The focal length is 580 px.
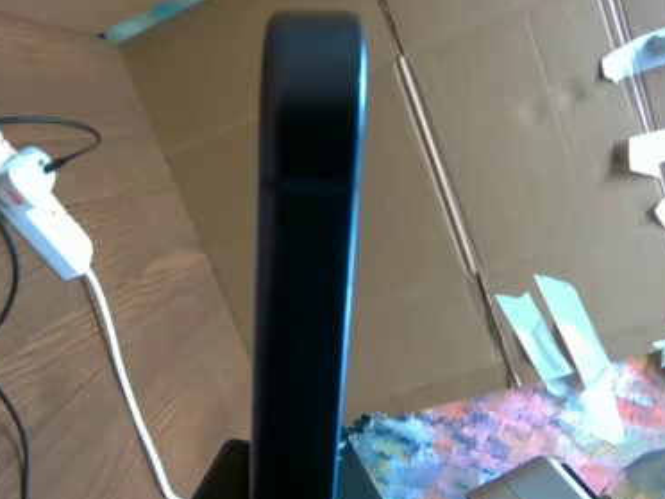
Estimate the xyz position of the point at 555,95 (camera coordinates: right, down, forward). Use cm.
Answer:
(34.0, -23.7, 94.9)

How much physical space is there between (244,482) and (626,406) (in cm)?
112.8

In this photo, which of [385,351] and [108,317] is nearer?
[108,317]

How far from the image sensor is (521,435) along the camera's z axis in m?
1.09

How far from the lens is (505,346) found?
1.05m

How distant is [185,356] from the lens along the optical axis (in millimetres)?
849

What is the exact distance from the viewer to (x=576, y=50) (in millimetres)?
932

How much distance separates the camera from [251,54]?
980 mm

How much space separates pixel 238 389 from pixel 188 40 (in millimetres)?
609

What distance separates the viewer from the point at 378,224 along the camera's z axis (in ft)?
3.34

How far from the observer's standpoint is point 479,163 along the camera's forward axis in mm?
982

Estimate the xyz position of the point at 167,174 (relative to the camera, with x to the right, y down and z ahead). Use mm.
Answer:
(-295, -133, 1008)

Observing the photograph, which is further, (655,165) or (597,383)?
(597,383)

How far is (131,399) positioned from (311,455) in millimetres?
681

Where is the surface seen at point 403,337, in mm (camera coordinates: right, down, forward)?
(122, 158, 1061)

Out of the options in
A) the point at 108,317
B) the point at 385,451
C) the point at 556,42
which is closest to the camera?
the point at 108,317

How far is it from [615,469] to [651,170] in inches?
20.57

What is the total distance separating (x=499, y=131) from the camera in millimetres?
968

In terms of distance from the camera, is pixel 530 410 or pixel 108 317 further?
pixel 530 410

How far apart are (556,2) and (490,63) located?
0.12 metres

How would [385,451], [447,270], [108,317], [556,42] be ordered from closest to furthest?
[108,317]
[556,42]
[447,270]
[385,451]

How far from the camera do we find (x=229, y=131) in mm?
1011

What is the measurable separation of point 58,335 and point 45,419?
0.10 m
